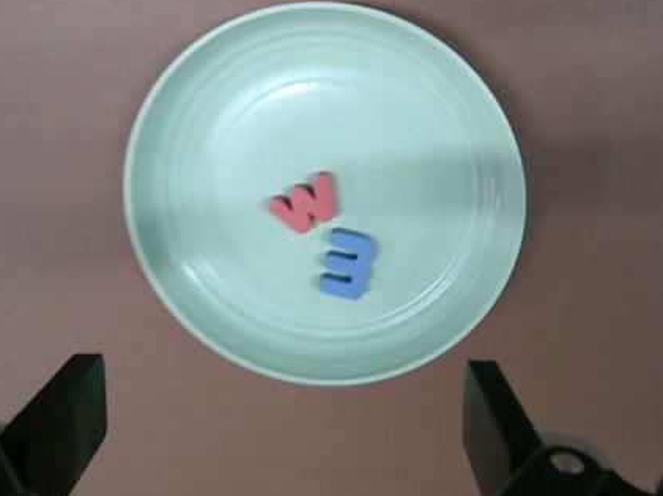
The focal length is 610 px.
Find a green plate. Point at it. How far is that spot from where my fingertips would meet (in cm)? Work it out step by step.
Where the fingertips would meet: pixel (286, 390), depth ~ 16.4 cm
Green plate: pixel (296, 90), depth ~ 31.2 cm
Forward = object depth - fingertip depth = 31.2 - 16.4 = 14.8 cm
Right of the fingertips ~ -0.4 cm
Down from the fingertips ~ -9.7 cm
Distance = sqrt(forward**2 + right**2 + down**2) = sqrt(14.8**2 + (-0.4)**2 + (-9.7)**2) = 17.7 cm
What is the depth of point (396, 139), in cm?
31.2
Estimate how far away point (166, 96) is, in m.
0.303
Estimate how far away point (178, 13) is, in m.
0.314
